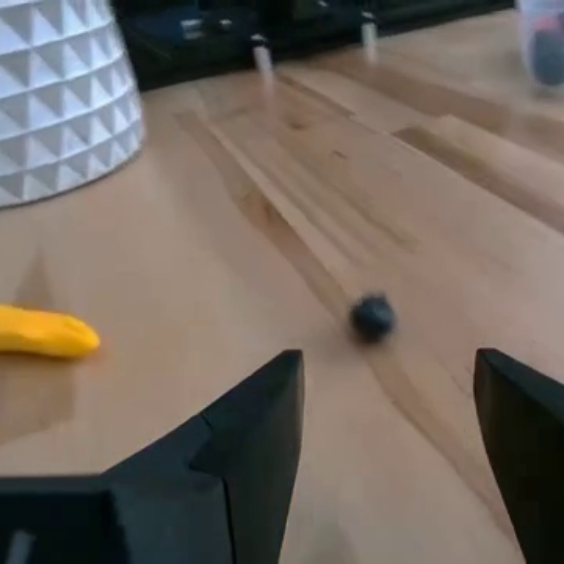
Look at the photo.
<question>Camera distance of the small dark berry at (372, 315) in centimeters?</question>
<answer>15.5 centimeters</answer>
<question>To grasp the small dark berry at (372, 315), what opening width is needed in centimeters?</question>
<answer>1.3 centimeters</answer>
